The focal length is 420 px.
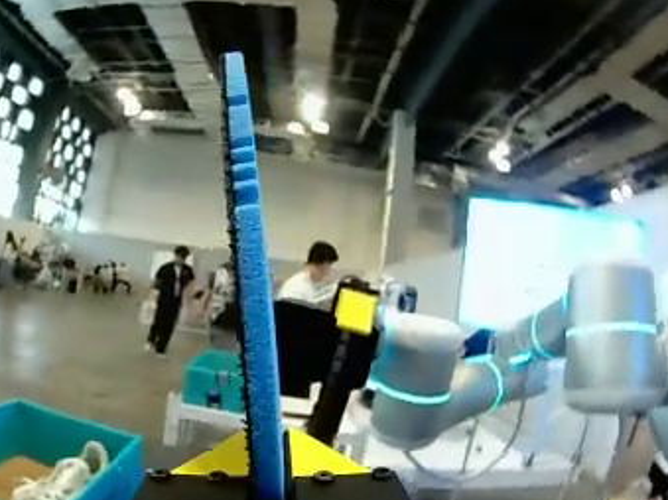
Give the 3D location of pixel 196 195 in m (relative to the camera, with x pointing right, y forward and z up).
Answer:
(-2.881, 8.409, 1.169)

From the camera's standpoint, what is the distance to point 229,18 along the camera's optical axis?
6251 millimetres

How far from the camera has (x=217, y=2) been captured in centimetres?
587.9

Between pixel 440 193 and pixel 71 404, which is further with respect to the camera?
pixel 440 193

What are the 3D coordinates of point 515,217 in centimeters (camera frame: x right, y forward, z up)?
(93.6, 199.7, 17.2)

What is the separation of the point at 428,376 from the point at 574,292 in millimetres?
210

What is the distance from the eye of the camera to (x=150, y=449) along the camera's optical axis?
0.887m

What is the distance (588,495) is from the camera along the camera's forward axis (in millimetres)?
2394

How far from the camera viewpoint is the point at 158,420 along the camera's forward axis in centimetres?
304.8

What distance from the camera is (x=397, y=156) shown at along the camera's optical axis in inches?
300.97

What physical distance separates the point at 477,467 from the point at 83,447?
282.2 cm

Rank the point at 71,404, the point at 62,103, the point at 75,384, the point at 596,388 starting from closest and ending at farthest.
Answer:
the point at 596,388 → the point at 71,404 → the point at 75,384 → the point at 62,103

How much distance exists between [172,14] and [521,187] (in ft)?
23.987

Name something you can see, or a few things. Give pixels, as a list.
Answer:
- insole (249, 282)

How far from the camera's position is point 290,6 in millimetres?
5935

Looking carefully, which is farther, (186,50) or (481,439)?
(186,50)

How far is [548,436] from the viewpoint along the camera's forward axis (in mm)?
2992

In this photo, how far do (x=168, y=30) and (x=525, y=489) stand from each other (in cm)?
821.9
